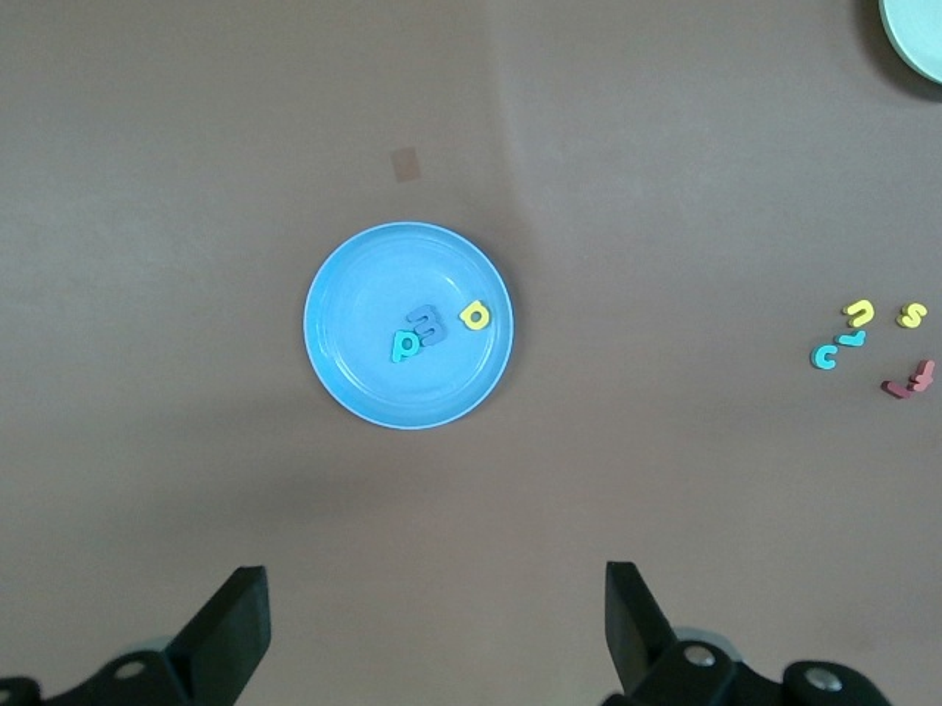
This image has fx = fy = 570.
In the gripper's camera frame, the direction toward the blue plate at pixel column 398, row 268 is up.
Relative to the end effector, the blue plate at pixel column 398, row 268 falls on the left.
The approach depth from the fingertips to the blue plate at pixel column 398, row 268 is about 39.8 cm.
